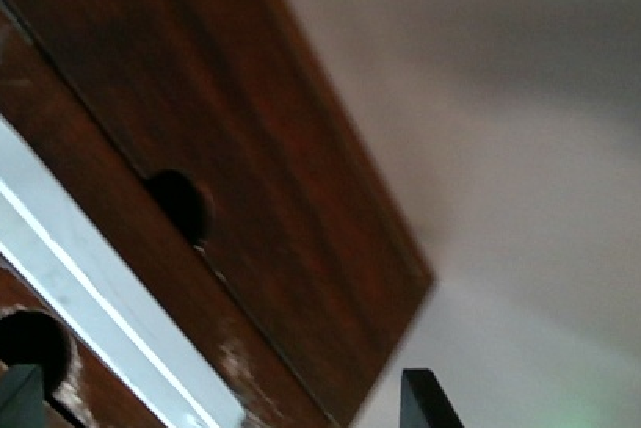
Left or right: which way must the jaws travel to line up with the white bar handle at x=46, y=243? left
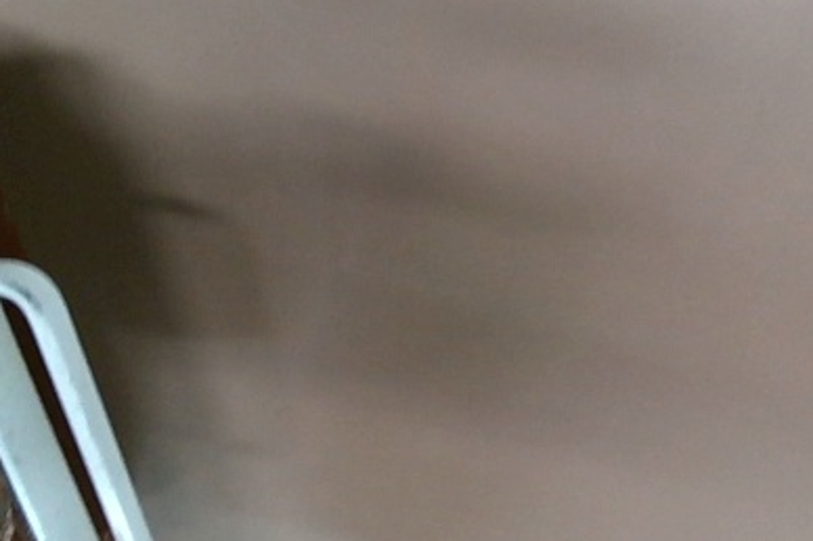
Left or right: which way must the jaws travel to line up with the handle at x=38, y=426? left
